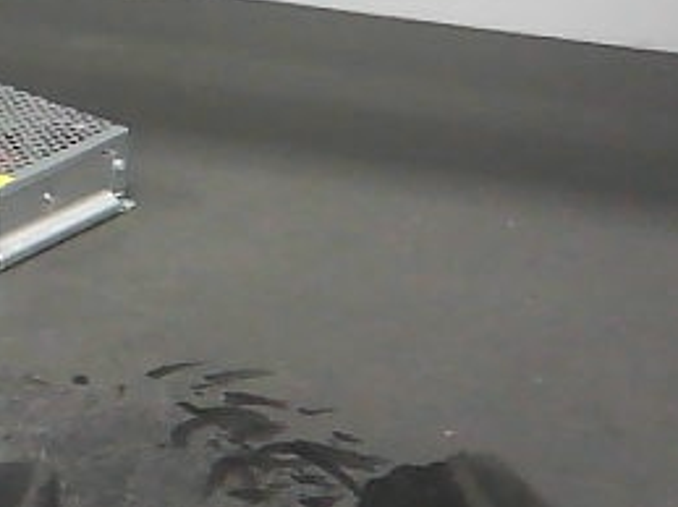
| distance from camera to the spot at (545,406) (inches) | 20.3 |
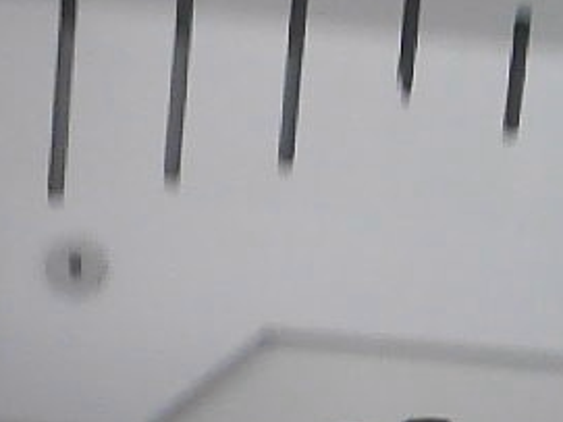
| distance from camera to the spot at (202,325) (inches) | 37.1 |
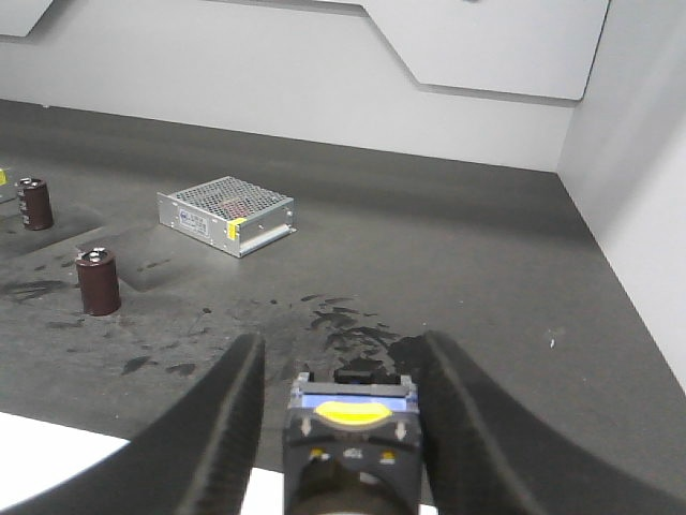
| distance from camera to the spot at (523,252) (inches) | 25.1 |
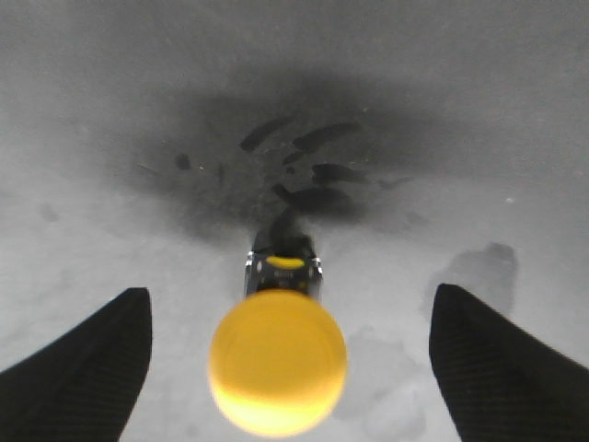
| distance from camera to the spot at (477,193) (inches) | 7.5 |
